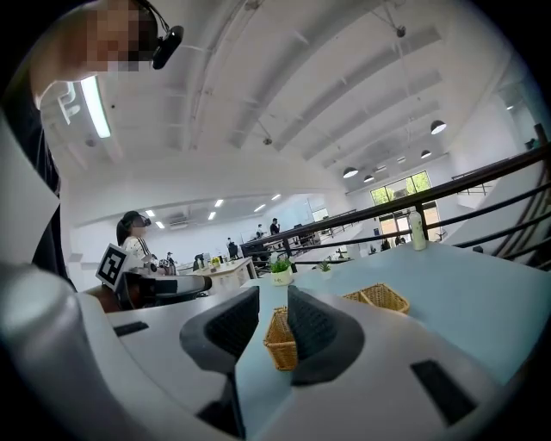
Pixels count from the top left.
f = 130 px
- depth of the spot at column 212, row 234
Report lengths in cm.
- 518.6 cm.
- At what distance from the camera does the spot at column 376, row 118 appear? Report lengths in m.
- 2.537 m.
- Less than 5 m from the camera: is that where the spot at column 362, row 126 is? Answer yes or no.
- Yes.
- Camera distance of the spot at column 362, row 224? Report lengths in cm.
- 585.1 cm.
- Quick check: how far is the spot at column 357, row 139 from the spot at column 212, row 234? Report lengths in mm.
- 6554 mm.
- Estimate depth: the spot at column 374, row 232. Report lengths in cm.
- 541.5 cm.
